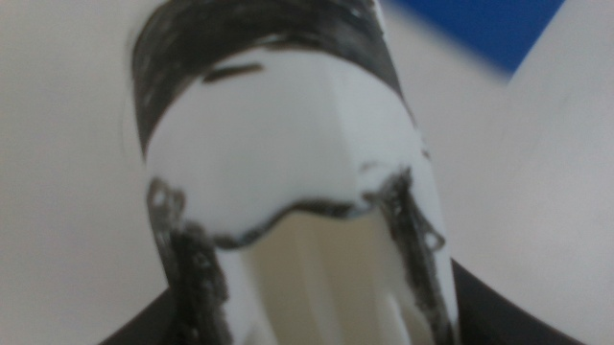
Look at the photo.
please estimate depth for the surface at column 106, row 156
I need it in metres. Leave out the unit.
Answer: 0.180
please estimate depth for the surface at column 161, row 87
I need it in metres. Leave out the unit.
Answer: 0.109
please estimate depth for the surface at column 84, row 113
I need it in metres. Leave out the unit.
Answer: 0.173
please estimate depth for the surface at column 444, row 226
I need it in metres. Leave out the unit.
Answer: 0.188
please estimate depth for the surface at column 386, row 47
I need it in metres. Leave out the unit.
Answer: 0.161
